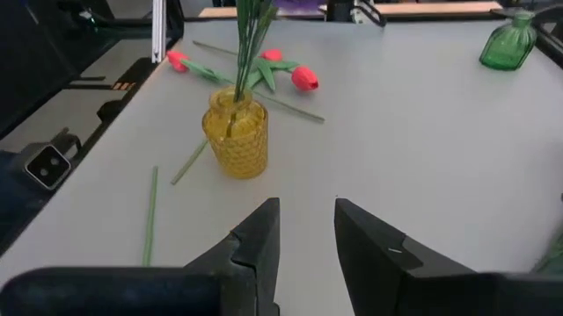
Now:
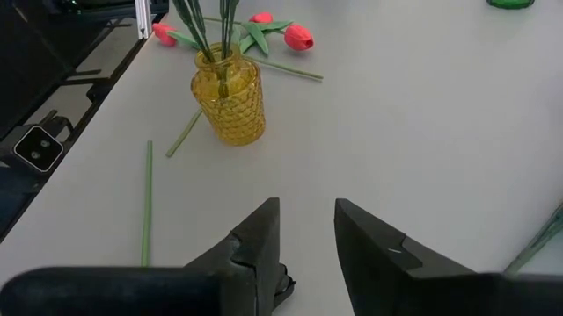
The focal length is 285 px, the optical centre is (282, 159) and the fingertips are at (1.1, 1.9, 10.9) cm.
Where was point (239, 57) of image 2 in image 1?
[250, 102]
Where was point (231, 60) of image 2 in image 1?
[243, 104]
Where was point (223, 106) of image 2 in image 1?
[231, 145]
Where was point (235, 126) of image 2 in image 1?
[240, 162]
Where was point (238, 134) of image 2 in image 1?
[242, 169]
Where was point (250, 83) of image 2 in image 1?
[257, 126]
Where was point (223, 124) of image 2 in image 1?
[229, 159]
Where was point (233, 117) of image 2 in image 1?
[239, 154]
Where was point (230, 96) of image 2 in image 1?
[238, 137]
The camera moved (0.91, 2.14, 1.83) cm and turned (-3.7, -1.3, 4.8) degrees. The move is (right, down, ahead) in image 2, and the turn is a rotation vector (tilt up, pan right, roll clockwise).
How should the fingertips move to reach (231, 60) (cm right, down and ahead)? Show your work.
Match in image 1: (243, 104)
Lens distortion: small
Without the rotation = (243, 104) rotated by (3.7, 1.3, -4.8) degrees = (244, 88)
Shift in y = 88 - 60 = 28 px
Pixels from centre = 88 - 159 = -71 px
Depth = (focal length · move down - pixels from centre · move ahead) / shift = (285 · 2.14 - (-71) · 1.83) / 28 = (609.9 - (-129.93)) / 28 = 739.83 / 28 = 26.4 cm
Right of the camera ≈ -4.8 cm
Down from the camera ≈ -9.3 cm
From the fingertips = (right, down, depth) - fingertips = (-4.8, -9.3, 26.4) - (1.1, 1.9, 10.9) = (-5.9, -11.2, 15.5) cm
Would closing now pinch that exact spot? no
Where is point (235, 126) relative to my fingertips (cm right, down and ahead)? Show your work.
Match in image 1: (240, 162)
Lens distortion: small
Without the rotation = (240, 162) rotated by (3.7, 1.3, -4.8) degrees = (246, 147)
Shift in y = 147 - 126 = 21 px
Pixels from centre = 147 - 159 = -12 px
Depth = (focal length · move down - pixels from centre · move ahead) / shift = (285 · 2.14 - (-12) · 1.83) / 21 = (609.9 - (-21.96)) / 21 = 631.86 / 21 = 30.1 cm
Right of the camera = (x - centre x) · depth / focal length = (235 - 282) · 30.1 / 285 = -5.0 cm
Down from the camera = (y - centre y) · depth / focal length = (126 - 159) · 30.1 / 285 = -3.5 cm
From the fingertips = (right, down, depth) - fingertips = (-5.0, -3.5, 30.1) - (1.1, 1.9, 10.9) = (-6.1, -5.4, 19.2) cm
Would closing now pinch that exact spot? no
